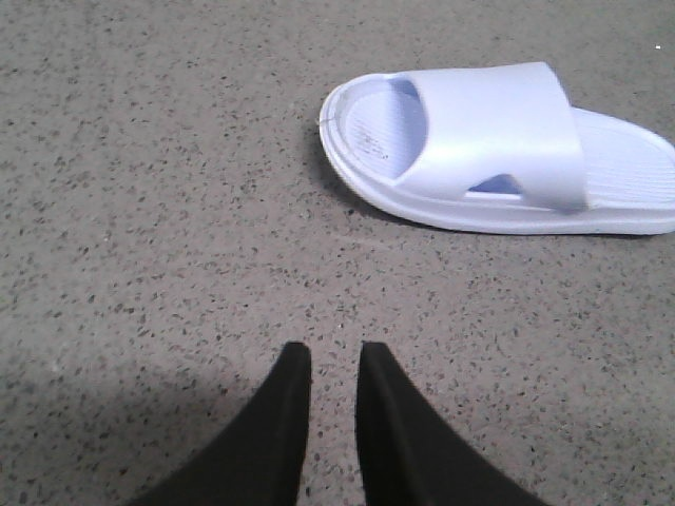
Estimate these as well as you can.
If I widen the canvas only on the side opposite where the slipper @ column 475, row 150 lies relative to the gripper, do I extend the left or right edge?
left

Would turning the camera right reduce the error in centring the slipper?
yes

